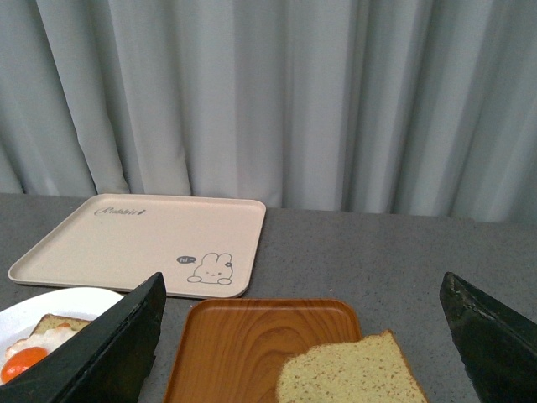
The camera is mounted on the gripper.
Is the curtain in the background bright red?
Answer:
No, the curtain is a pale grey colour.
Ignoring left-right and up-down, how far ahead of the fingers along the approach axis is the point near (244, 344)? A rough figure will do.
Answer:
~19 cm
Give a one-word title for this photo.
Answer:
Breakfast
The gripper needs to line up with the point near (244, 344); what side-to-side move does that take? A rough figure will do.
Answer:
4 cm to the left
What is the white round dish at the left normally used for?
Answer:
Serving food
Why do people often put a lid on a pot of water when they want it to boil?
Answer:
The lid traps heat, so the water boils faster.
